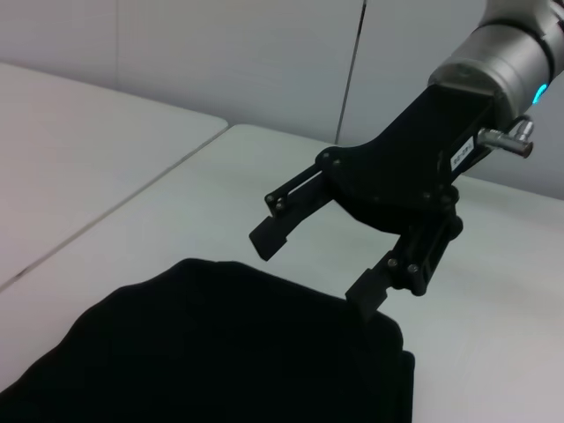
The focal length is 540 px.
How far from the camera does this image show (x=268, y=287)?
447 mm

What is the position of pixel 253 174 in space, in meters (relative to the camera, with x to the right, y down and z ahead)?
(-0.029, -0.050, 0.680)

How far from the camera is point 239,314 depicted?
41.3cm

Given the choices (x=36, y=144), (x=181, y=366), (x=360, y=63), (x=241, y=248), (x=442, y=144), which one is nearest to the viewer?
(x=442, y=144)

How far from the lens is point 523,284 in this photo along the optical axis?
539 millimetres

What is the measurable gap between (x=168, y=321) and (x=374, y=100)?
1.738ft

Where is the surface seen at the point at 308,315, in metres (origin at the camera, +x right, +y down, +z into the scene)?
(0.026, 0.080, 0.422)

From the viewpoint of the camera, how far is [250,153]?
74.0cm

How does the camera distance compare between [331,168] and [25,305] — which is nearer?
[331,168]

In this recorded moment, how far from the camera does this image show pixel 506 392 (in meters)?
0.401

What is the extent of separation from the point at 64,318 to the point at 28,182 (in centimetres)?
22.7

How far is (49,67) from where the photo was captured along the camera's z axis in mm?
908

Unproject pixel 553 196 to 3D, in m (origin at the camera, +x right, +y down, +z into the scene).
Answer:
(0.409, -0.026, 0.798)

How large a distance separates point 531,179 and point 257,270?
0.525 meters

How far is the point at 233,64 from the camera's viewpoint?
2.739 ft

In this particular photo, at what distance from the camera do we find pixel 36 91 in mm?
815

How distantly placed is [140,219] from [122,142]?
201mm

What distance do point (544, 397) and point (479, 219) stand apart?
288 mm

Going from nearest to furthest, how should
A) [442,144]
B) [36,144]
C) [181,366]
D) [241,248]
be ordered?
[442,144] → [181,366] → [241,248] → [36,144]

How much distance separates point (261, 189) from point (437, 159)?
0.368m

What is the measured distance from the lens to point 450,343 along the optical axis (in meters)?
0.443

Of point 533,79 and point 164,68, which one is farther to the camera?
point 164,68

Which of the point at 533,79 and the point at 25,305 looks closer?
the point at 533,79
